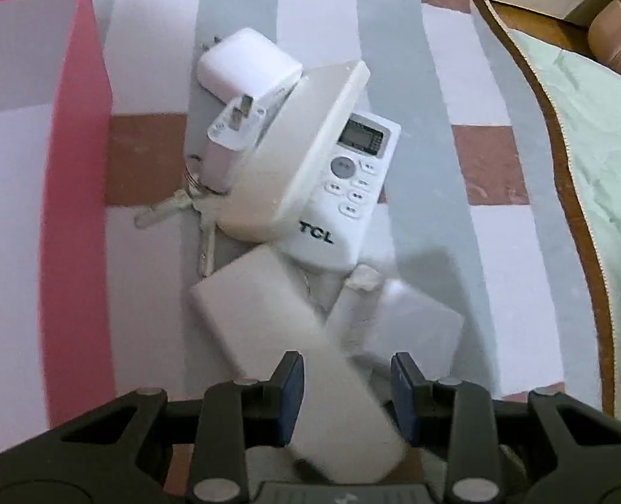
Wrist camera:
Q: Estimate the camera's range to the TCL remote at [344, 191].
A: 272mm
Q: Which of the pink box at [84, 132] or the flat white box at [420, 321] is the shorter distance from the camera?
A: the pink box
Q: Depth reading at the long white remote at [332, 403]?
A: 215mm
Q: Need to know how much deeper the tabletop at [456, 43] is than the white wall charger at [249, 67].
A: 78mm
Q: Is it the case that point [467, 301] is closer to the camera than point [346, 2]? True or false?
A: true
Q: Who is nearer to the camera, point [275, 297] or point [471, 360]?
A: point [275, 297]
